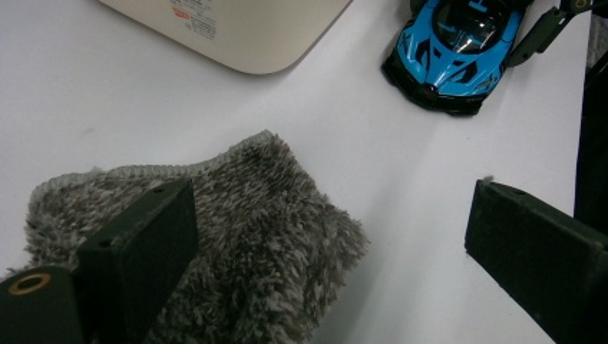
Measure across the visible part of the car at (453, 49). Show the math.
Actual span ≈ 6.7 cm
Opposite edges: (401, 31), (504, 67)
Apparent span = √((504 - 401)² + (67 - 31)²) = 109 px
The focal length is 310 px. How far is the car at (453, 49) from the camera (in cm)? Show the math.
Distance from the camera = focal length · actual span / apparent span = 310 · 6.7 / 109 = 19.1 cm
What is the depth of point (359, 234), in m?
0.119
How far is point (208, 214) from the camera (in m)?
0.137
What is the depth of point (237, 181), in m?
0.148
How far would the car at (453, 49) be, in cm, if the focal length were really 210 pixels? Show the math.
Distance from the camera = focal length · actual span / apparent span = 210 · 6.7 / 109 = 12.9 cm
